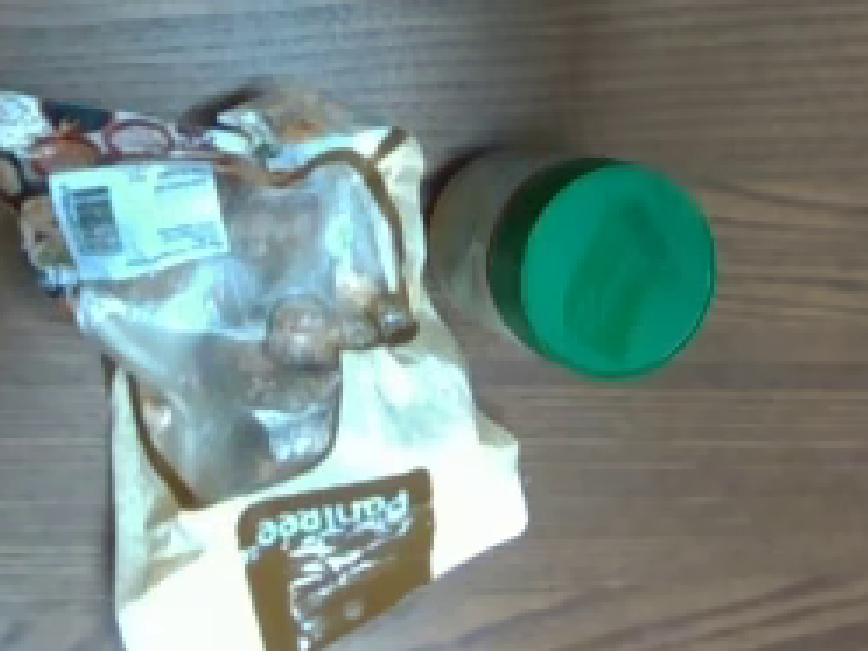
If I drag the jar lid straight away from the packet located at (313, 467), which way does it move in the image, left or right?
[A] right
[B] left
[A]
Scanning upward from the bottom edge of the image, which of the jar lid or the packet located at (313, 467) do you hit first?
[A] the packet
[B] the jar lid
[A]
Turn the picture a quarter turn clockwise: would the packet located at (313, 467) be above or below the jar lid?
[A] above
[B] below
[A]
